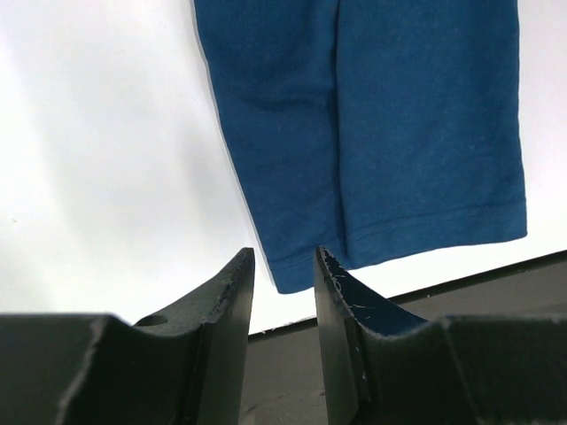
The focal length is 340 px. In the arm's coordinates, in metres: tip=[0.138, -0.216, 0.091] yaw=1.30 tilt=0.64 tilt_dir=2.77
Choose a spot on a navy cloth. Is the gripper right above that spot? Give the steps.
Navy cloth: pixel (368, 111)
Going straight down, the gripper lands at: (272, 213)
Gap right in the image ~ 0.058 m
Gap up in the image ~ 0.064 m
Image right, in the arm's axes = (cos(yaw), sin(yaw)) = (cos(1.30), sin(1.30)) = (0.267, 0.964)
Image up, in the arm's axes = (-sin(yaw), cos(yaw)) = (-0.964, 0.267)
Move = gap right * image right + gap up * image up = 0.058 * (0.267, 0.964) + 0.064 * (-0.964, 0.267) = (-0.046, 0.073) m
Goal = tip + move = (0.138, -0.216) + (-0.046, 0.073) = (0.092, -0.143) m
Length of the move = sqrt((-0.046)**2 + 0.073**2) = 0.086 m
Lined up (within 0.02 m)? 0.086 >= 0.02, so no
